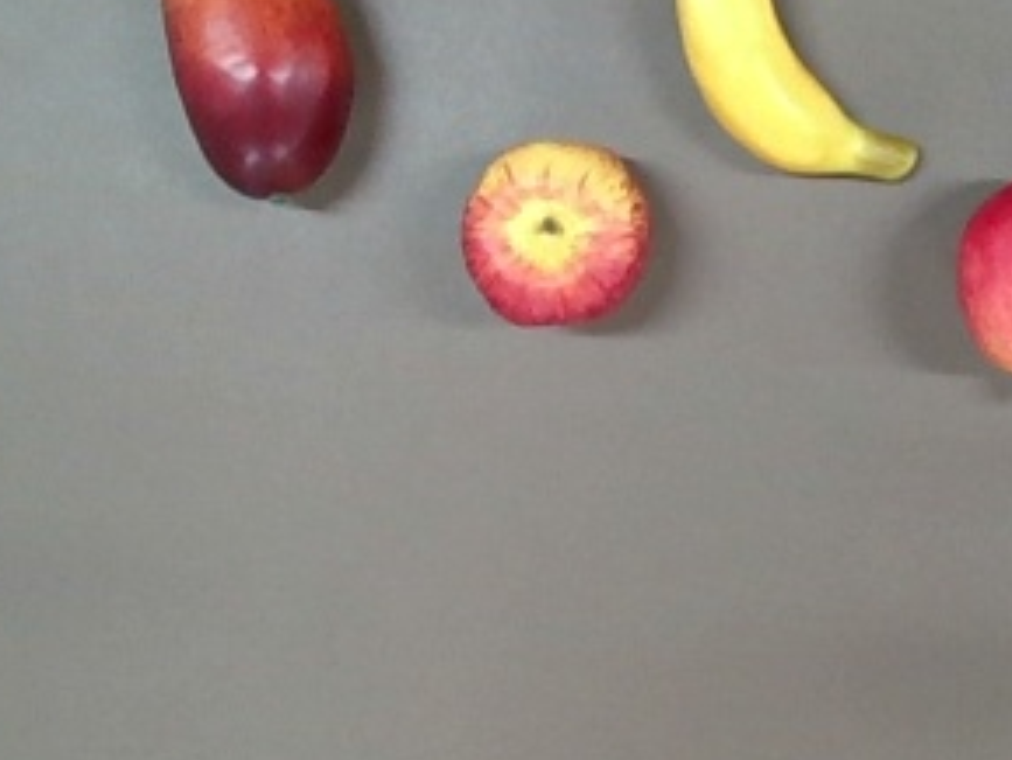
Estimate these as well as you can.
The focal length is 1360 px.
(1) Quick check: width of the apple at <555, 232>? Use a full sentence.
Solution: The breadth of the apple at <555, 232> is about 68mm.
